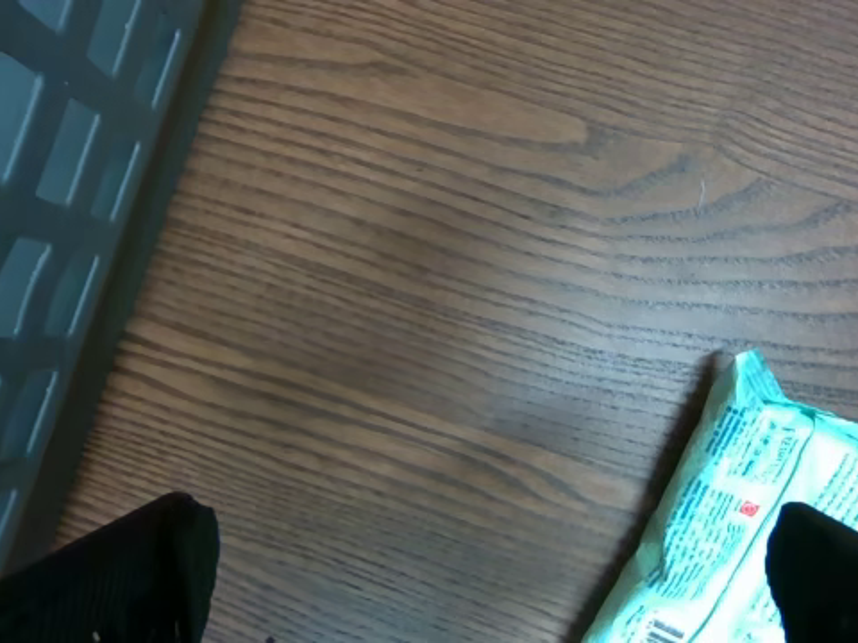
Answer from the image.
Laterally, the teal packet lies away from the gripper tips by 9.2cm right.
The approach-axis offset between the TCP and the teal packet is 7.4cm.
